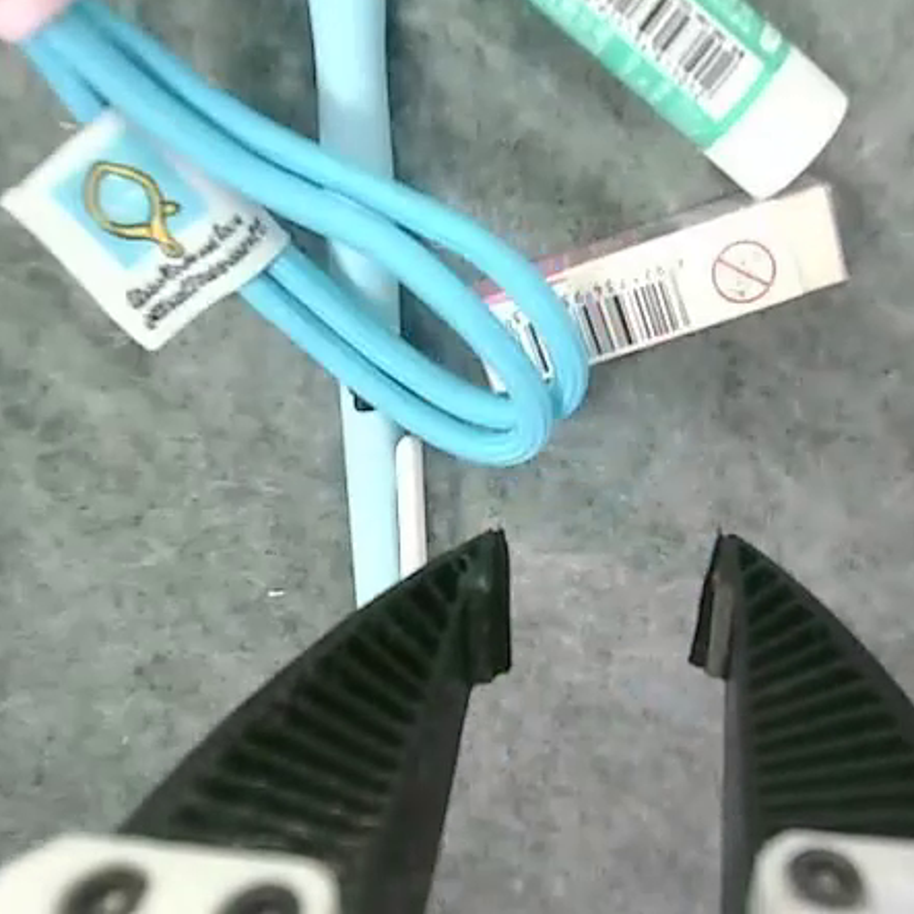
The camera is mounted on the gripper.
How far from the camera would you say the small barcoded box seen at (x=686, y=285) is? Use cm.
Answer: It's roughly 14 cm from the lens.
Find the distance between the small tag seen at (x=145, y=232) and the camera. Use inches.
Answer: The small tag seen at (x=145, y=232) sits about 5 in away.
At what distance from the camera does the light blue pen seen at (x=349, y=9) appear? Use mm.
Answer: Maybe 136 mm.
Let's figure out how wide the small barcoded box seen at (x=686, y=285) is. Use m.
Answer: 0.02 m or so.
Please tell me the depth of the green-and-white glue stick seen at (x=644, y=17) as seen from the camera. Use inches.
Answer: It's roughly 5 in from the lens.
